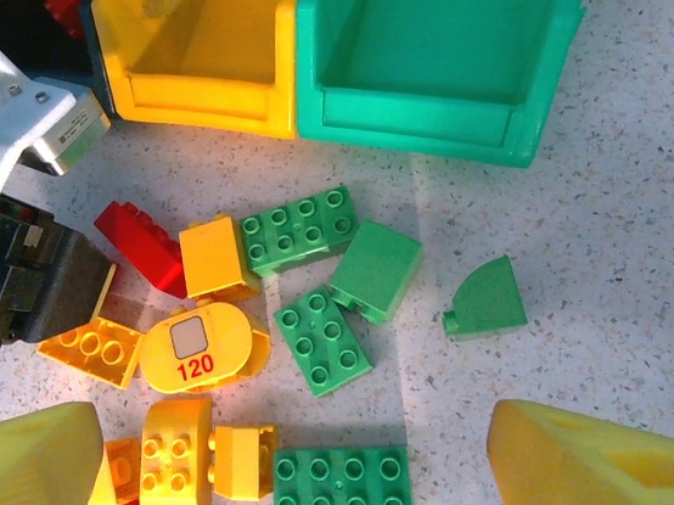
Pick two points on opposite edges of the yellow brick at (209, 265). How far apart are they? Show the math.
Real span ≈ 3.4 cm
Endpoints: (185, 276), (244, 252)
Span in the image = √((244 - 185)² + (276 - 252)²) = 64 px
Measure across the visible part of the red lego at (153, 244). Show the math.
Real span ≈ 2.5 cm
Endpoints: (134, 264), (165, 232)
Span in the image = √((165 - 134)² + (264 - 232)²) = 45 px
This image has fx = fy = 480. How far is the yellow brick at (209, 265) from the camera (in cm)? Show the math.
Depth = focal length × real span / span in the image = 480 × 3.4 / 64 = 25.5 cm
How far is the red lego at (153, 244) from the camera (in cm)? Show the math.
Depth = focal length × real span / span in the image = 480 × 2.5 / 45 = 26.7 cm
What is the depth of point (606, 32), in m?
0.265
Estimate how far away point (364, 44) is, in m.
0.300
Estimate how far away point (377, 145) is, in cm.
25.2
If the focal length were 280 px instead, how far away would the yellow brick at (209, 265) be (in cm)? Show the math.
Depth = focal length × real span / span in the image = 280 × 3.4 / 64 = 14.9 cm
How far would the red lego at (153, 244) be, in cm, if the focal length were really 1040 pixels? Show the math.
Depth = focal length × real span / span in the image = 1040 × 2.5 / 45 = 57.8 cm
